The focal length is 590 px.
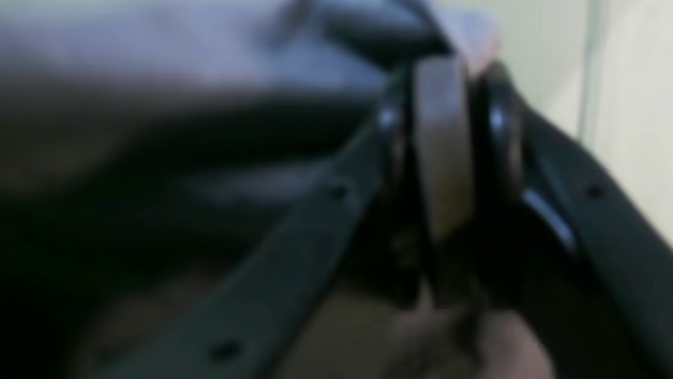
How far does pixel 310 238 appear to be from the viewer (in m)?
0.078

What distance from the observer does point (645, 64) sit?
271 mm

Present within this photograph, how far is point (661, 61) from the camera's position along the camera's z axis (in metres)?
0.272

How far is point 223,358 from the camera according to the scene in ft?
0.208

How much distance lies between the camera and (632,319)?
0.057 meters

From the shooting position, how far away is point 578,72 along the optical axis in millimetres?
268

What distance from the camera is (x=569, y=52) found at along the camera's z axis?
27.1 centimetres

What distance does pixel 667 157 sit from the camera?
0.841ft
